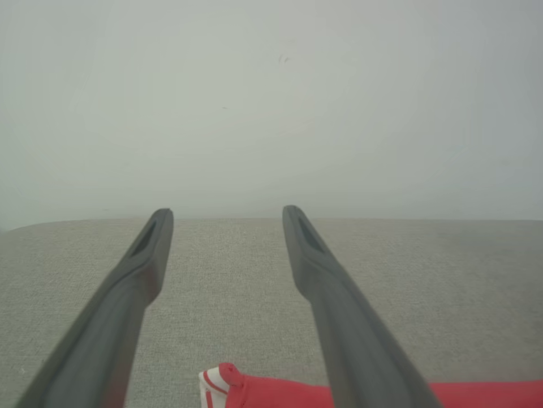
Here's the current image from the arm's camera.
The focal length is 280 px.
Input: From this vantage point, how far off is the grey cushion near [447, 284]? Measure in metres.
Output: Approx. 0.357 m
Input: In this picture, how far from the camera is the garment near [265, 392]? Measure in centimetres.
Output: Approx. 21.3 cm
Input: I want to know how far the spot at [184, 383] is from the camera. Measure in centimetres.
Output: Approx. 21.9 cm
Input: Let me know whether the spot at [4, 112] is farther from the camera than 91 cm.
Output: No
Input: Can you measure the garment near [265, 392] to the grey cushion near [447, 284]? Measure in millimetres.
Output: Approx. 264 mm
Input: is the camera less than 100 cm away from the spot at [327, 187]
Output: Yes
